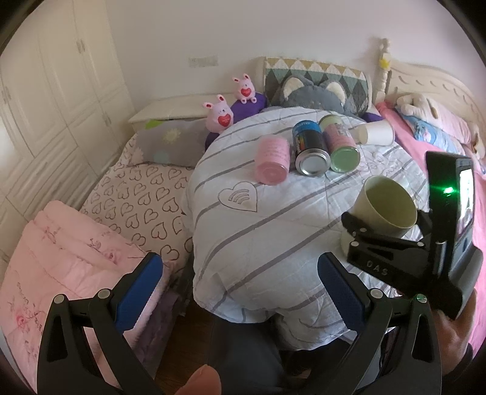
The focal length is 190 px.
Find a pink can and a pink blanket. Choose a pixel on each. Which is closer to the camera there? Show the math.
Pink can: at (272, 159), depth ≈ 28.2 cm
Pink blanket: at (95, 250), depth ≈ 50.7 cm
Compare the depths: 28.2 < 50.7
Closer to the camera: pink can
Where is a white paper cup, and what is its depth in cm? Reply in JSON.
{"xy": [377, 133], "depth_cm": 34.0}
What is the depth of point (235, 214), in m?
0.283
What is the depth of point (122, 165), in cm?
117.2
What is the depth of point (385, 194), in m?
0.186
